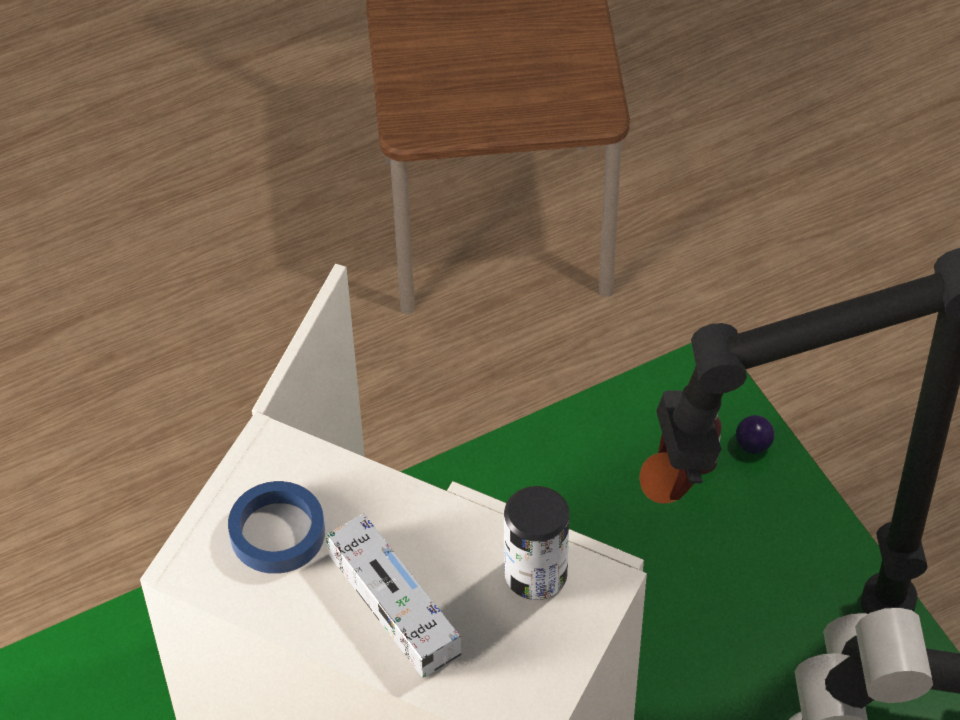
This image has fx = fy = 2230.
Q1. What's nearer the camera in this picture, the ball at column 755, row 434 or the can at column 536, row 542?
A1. the can

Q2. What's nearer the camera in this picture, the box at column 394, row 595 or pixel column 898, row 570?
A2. the box at column 394, row 595

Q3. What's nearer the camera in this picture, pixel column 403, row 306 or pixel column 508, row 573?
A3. pixel column 508, row 573

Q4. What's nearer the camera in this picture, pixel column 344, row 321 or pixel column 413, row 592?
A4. pixel column 413, row 592

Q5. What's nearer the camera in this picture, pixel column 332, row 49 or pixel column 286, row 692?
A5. pixel column 286, row 692

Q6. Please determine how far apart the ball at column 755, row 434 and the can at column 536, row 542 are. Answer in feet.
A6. 3.5 ft

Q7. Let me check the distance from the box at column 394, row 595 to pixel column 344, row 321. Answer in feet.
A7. 1.6 ft

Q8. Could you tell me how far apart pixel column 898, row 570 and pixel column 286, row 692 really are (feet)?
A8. 3.2 ft

